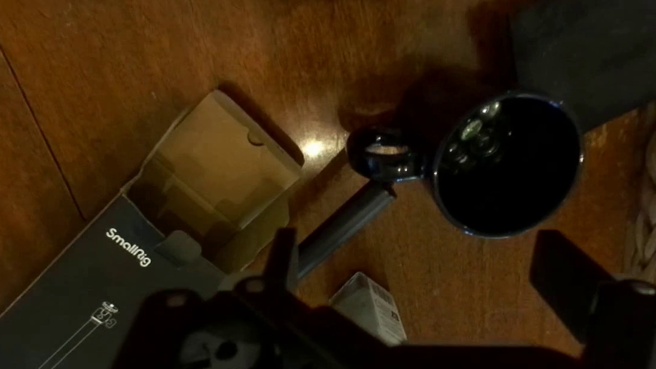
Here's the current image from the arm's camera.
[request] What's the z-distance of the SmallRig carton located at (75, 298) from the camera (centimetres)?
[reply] 26.7cm.
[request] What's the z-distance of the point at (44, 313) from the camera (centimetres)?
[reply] 26.9cm.
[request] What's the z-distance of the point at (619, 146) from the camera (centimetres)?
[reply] 33.2cm.
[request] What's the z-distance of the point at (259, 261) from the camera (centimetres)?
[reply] 33.6cm.
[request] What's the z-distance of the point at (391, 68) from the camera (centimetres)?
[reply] 29.8cm.
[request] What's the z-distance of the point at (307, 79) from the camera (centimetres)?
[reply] 29.7cm.
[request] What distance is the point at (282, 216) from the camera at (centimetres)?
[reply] 29.7cm.
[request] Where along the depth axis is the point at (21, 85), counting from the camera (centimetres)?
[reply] 28.3cm.
